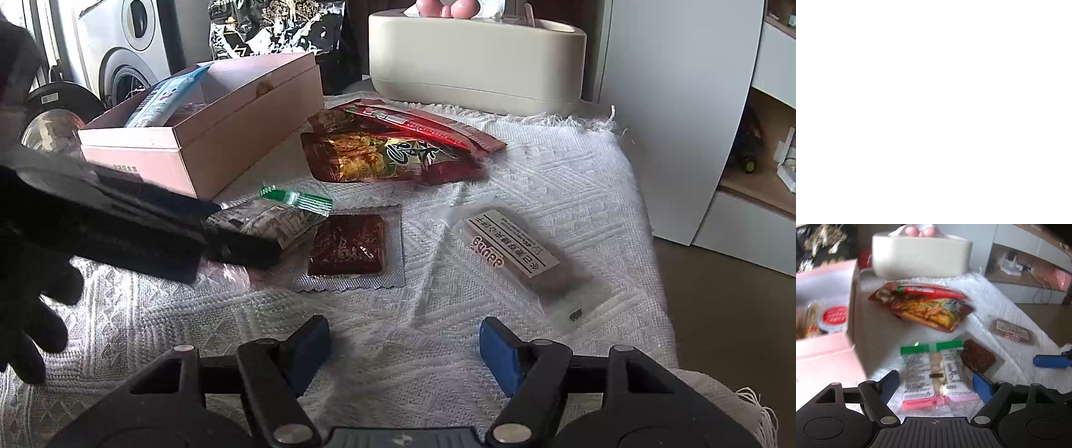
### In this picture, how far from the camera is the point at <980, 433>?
Approx. 5.3 cm.

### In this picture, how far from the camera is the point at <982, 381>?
Approx. 11.0 cm.

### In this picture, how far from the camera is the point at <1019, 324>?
Approx. 26.6 cm.

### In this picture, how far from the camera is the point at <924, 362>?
Approx. 15.1 cm.

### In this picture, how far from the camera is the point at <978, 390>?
Approx. 11.7 cm.

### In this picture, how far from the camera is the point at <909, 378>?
Approx. 14.1 cm.

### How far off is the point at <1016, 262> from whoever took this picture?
Approx. 144.1 cm.

